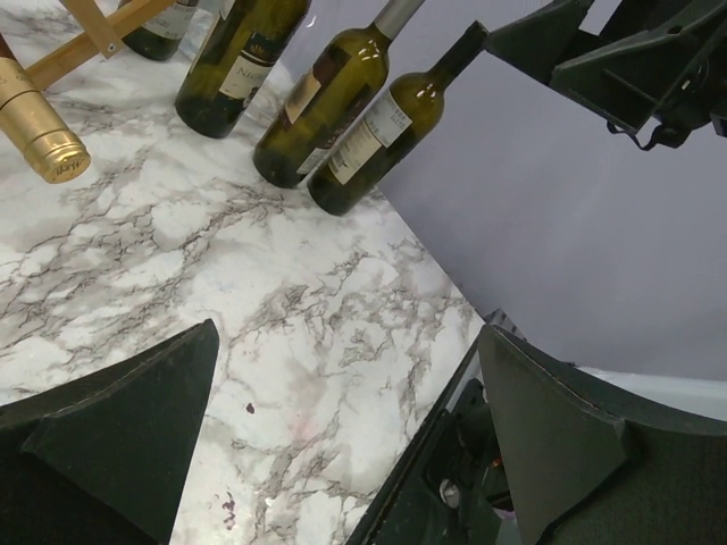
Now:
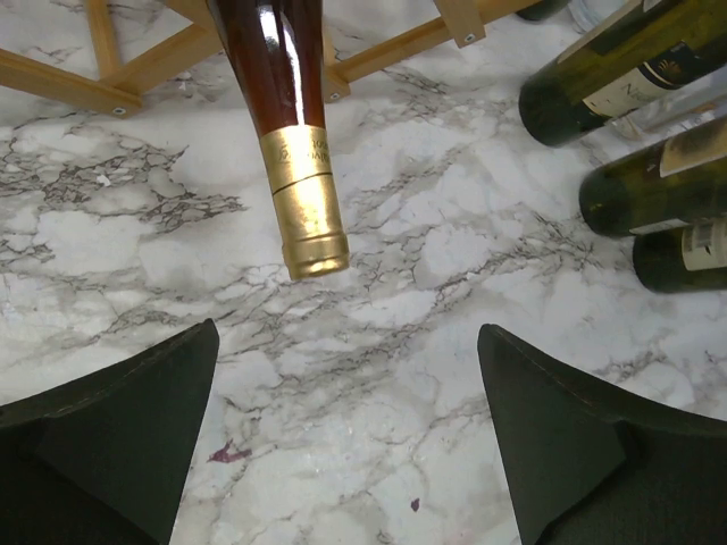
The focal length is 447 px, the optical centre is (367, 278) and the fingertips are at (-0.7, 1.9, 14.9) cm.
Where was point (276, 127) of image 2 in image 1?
out of view
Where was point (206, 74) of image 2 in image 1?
out of view
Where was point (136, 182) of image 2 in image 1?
out of view
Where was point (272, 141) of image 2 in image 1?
out of view
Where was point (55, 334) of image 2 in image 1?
out of view
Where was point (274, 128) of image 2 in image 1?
out of view
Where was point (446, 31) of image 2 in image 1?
[92, 44]
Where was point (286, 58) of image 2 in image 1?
out of view
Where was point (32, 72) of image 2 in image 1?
out of view
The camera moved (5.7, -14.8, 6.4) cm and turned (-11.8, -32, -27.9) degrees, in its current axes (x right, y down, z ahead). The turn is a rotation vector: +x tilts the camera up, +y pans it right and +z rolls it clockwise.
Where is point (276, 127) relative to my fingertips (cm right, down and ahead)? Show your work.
Same point in image 1: out of view, so can't triangulate
Depth by eye: about 18.2 cm
Right of the camera = (x - centre x) * depth / focal length = (276 - 367) * 18.2 / 447 = -3.7 cm
Down from the camera = (y - centre y) * depth / focal length = (127 - 278) * 18.2 / 447 = -6.1 cm
Offset = (right, down, depth) - fingertips = (-3.7, -6.1, 18.2) - (-0.7, 1.9, 14.9) = (-3.0, -8.0, 3.3) cm
If I closed now, would that point be between the fingertips? no
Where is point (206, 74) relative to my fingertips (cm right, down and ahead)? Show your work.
Same point in image 1: out of view, so can't triangulate
Depth by eye: about 31.9 cm
Right of the camera: about -11.6 cm
Down from the camera: about -14.7 cm
Offset = (right, down, depth) - fingertips = (-11.6, -14.7, 31.9) - (-0.7, 1.9, 14.9) = (-10.9, -16.6, 17.0) cm
If I closed now, would that point be between the fingertips? no
